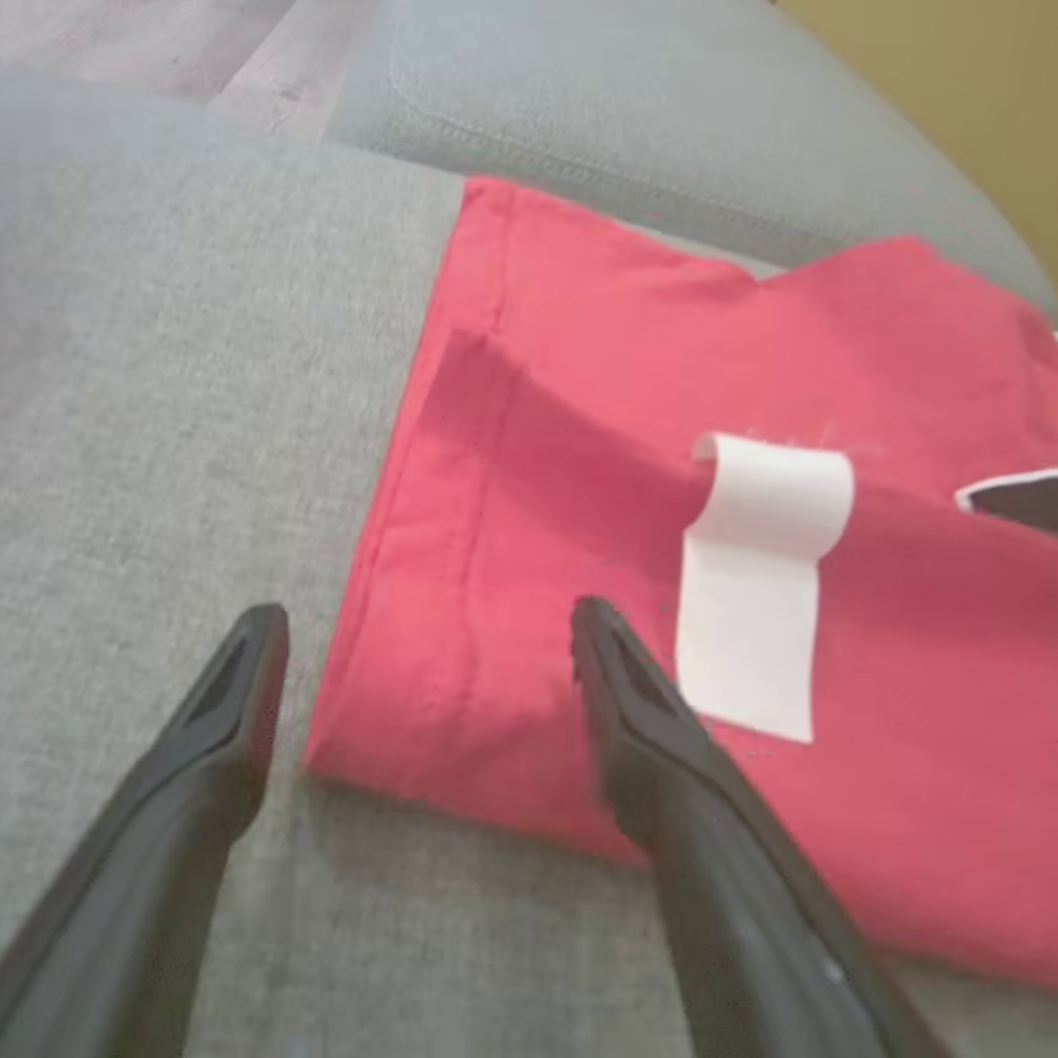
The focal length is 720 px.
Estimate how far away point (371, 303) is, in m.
0.190
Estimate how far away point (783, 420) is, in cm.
19.2
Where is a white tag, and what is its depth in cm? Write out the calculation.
Location: (769, 526)
Edges: (734, 722), (778, 448)
Apparent size = sqrt((778 - 734)**2 + (722 - 448)**2) = 278 px
Real size ~ 4.8 cm
Distance = focal length * real size / apparent size = 720 * 4.8 / 278 = 12.4 cm
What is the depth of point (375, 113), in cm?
45.1
